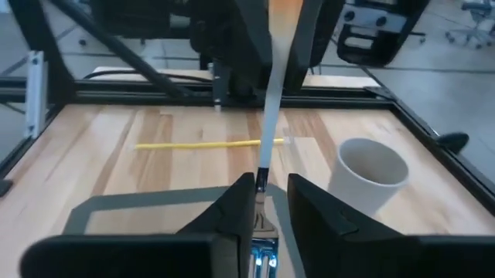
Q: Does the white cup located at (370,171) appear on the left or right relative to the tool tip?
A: right
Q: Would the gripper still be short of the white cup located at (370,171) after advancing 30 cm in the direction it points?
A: nope
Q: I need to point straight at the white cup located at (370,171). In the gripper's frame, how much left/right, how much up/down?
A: 14.8 cm right, 9.7 cm down
